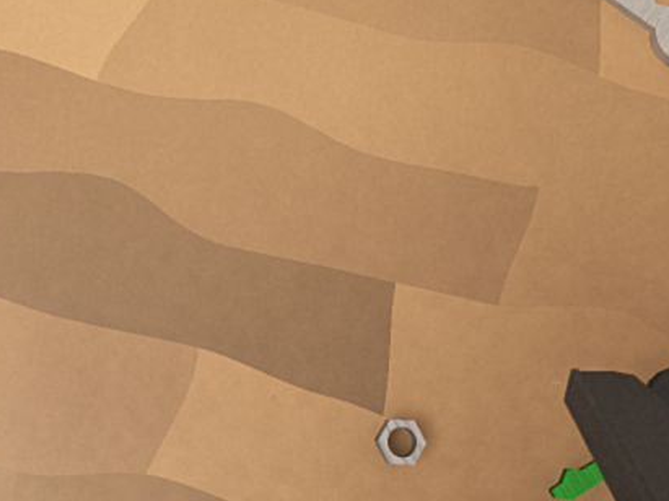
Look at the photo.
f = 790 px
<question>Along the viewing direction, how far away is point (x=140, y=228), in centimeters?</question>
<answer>19.0 centimeters</answer>
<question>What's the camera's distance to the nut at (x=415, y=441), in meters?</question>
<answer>0.185 meters</answer>
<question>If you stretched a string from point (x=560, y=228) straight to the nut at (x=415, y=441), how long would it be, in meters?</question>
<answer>0.065 meters</answer>
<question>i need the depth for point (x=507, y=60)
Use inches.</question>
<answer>8.4 inches</answer>
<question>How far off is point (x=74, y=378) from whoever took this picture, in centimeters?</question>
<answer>18.1 centimeters</answer>
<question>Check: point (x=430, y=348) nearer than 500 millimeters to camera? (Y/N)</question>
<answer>Y</answer>
